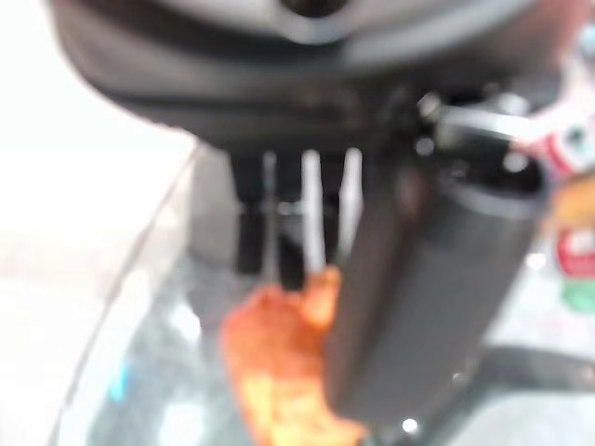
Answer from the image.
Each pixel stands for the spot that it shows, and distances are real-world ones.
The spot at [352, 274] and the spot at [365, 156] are 3.9 centimetres apart.
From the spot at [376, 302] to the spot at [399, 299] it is 0.9 centimetres.
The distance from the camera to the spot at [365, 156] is 9.0 centimetres.
